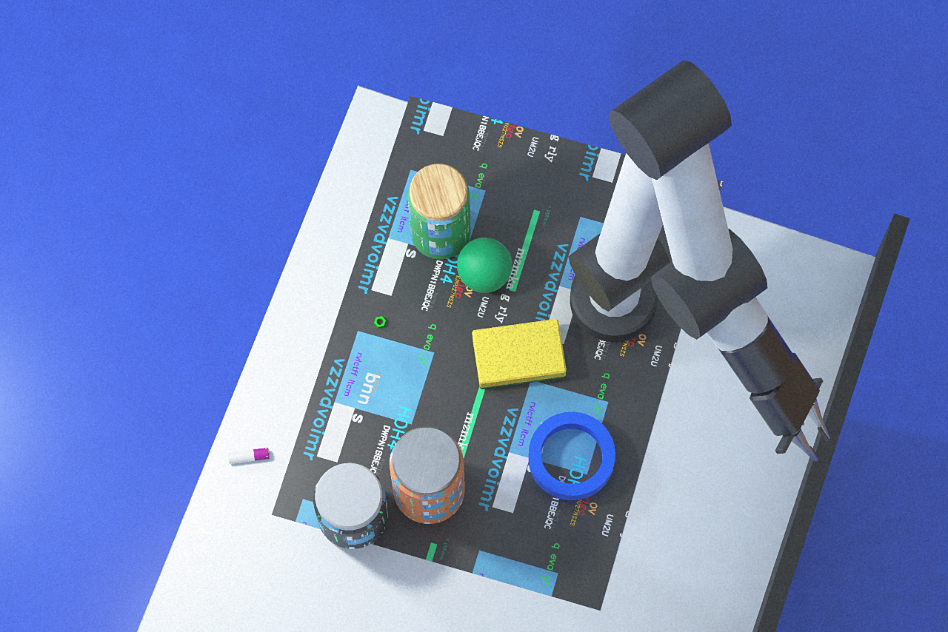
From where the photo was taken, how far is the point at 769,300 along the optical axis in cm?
314.1

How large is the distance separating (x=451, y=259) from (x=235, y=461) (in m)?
0.374

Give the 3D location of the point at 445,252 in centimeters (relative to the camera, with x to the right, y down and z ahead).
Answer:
(-3.6, -7.9, 313.1)

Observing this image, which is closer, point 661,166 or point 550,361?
point 661,166

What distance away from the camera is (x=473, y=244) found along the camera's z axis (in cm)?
310.1

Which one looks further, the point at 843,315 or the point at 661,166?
the point at 843,315

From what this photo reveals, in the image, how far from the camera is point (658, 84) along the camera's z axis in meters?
2.468

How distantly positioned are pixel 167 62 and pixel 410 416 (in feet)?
3.874

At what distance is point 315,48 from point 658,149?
1702 millimetres

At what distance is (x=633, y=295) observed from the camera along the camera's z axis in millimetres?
3037

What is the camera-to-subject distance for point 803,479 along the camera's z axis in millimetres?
3050

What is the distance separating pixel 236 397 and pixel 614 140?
1.116 meters

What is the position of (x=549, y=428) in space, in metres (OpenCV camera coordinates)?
(0.092, 0.137, 3.066)

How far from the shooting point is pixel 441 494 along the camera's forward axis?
2.929 metres

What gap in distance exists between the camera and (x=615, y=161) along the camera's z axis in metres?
3.198

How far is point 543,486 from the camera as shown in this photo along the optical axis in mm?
3048

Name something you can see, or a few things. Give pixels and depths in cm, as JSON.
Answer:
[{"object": "ball", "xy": [484, 265], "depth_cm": 308.5}, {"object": "jar", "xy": [350, 505], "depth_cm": 295.4}]

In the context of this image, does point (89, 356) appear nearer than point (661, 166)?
No
